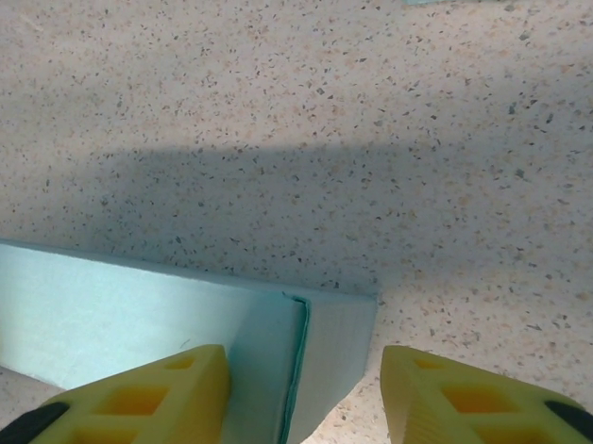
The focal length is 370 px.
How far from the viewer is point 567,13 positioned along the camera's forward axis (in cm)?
17.1

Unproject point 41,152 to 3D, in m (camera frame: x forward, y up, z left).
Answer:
(0.293, 0.056, 0.203)

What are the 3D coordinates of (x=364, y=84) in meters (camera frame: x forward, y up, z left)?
(0.203, 0.075, -0.037)

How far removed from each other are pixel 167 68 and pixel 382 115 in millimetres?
157

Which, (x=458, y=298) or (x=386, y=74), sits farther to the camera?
(x=386, y=74)

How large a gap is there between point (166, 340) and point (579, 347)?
0.529ft

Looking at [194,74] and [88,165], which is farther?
[88,165]

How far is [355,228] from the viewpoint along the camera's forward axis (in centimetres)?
19.2

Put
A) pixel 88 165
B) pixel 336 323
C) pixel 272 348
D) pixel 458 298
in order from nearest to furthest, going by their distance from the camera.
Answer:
pixel 272 348, pixel 336 323, pixel 458 298, pixel 88 165

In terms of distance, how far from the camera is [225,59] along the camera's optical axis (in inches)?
9.44

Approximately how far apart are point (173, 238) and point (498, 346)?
0.19 meters

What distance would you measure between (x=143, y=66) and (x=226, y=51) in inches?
2.75

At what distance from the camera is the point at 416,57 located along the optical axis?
0.637ft

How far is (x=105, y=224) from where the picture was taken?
25.5 centimetres

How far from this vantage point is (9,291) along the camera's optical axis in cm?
14.2

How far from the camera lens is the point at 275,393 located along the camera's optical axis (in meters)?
0.09

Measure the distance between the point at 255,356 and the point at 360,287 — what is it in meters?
0.10

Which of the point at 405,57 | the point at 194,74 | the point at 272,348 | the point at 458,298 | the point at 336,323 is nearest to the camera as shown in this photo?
the point at 272,348

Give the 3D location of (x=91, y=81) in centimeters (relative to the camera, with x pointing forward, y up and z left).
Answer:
(28.4, 10.8, 15.8)

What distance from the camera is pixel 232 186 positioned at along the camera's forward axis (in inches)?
8.77

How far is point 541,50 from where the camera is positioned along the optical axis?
0.567 ft

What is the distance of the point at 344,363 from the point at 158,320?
0.216 ft
